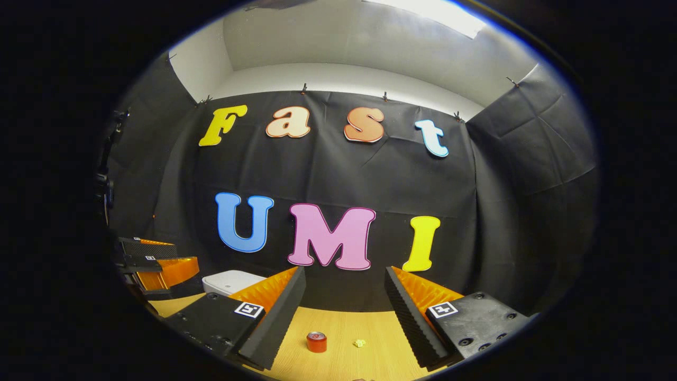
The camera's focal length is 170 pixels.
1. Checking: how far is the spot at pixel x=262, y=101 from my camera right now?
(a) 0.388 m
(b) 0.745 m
(b)
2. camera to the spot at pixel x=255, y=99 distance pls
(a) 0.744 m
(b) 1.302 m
(a)
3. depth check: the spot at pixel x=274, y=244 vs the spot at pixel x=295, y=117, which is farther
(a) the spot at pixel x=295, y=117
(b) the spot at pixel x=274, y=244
(a)
